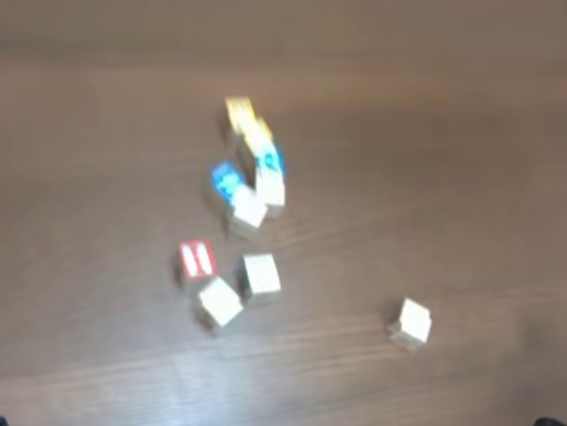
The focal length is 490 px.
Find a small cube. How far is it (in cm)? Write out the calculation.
Location: (411, 327)
Edge pixels: (402, 343), (422, 308)
Apparent size = √((422 − 402)² + (343 − 308)²) = 40 px
Actual size ≈ 4.3 cm
Distance from the camera = focal length × actual size ÷ apparent size = 490 × 4.3 ÷ 40 = 52.7 cm
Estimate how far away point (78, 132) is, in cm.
52.6
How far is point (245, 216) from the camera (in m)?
0.503
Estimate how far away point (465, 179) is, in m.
0.656
